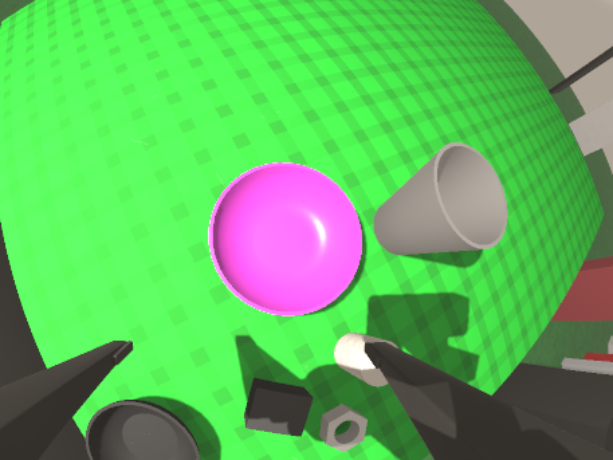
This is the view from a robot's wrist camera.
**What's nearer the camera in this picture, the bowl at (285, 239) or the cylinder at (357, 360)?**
In this photo, of the bowl at (285, 239) and the cylinder at (357, 360), the one closer to the camera is the cylinder.

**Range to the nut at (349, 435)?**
The nut at (349, 435) lies at roughly 22.9 cm from the camera.

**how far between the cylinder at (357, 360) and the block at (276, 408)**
The distance from the cylinder at (357, 360) to the block at (276, 408) is 7.4 cm.

